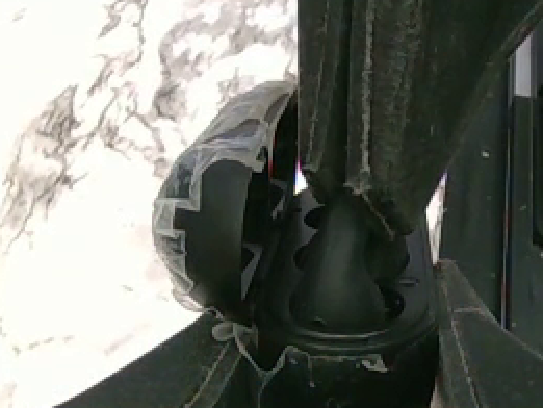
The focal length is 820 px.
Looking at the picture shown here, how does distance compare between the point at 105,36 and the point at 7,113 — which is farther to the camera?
the point at 105,36

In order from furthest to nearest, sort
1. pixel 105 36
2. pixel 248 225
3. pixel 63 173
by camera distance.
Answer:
pixel 105 36
pixel 63 173
pixel 248 225

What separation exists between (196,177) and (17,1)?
0.44 meters

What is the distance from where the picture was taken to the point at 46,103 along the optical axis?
1.474ft

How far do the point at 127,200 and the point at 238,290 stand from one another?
1.043 ft

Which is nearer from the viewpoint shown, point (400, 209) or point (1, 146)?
point (400, 209)

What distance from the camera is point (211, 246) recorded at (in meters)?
0.10

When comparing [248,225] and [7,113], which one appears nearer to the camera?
[248,225]

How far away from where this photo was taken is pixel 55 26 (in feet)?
1.60

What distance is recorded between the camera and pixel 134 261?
390 millimetres

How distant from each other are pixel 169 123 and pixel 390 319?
35.4 centimetres

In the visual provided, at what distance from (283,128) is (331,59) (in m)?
0.02

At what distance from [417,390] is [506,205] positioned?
0.34m

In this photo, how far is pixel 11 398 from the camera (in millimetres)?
348

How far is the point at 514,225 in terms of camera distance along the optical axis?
0.41m

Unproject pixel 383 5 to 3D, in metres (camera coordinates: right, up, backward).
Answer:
(0.013, 0.023, -0.092)

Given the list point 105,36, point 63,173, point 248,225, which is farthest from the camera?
point 105,36

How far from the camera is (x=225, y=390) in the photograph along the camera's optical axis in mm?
93

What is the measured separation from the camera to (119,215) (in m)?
0.41

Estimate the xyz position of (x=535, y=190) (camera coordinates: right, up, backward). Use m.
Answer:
(0.140, 0.007, -0.417)

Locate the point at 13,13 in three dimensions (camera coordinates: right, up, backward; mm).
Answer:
(-147, 110, -491)

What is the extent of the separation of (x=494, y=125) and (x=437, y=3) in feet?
1.25

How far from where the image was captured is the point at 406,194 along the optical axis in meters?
0.10
